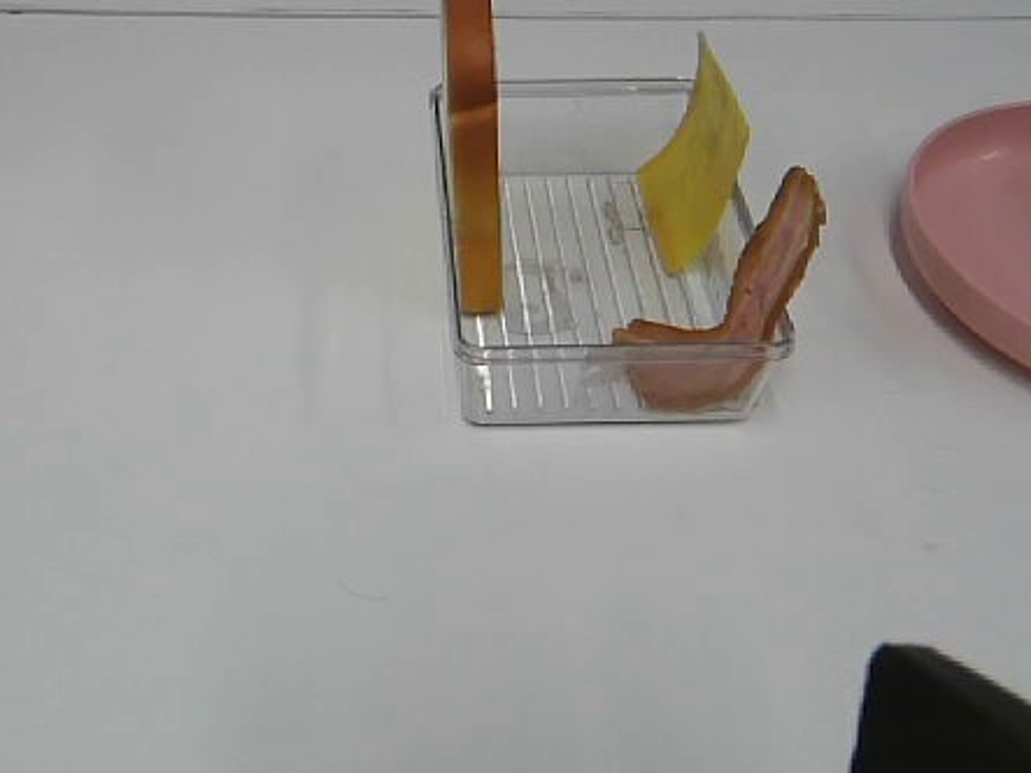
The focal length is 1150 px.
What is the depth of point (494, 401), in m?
0.480
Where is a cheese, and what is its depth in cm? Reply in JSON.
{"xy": [701, 157], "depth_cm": 53.3}
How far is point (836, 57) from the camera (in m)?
0.673
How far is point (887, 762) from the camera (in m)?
0.115
